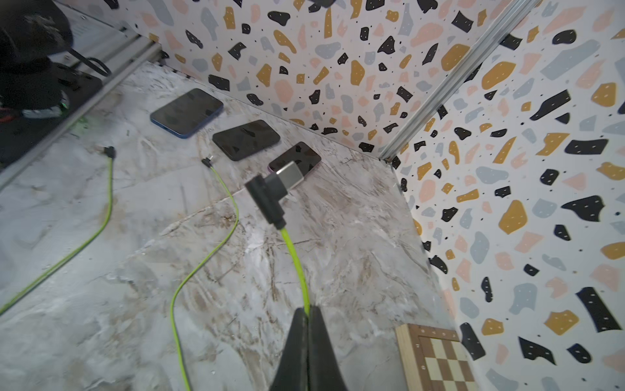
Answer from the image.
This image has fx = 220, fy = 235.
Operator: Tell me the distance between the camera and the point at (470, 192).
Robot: About 51.2 centimeters
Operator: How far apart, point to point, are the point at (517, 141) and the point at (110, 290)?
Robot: About 71.0 centimeters
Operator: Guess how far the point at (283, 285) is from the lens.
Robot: About 33.1 centimeters
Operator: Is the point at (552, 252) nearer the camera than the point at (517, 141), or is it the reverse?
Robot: The point at (552, 252)
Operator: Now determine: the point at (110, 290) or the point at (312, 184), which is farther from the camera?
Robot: The point at (312, 184)
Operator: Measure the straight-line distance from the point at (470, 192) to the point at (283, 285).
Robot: About 47.5 centimeters
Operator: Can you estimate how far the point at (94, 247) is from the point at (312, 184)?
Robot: About 36.1 centimeters
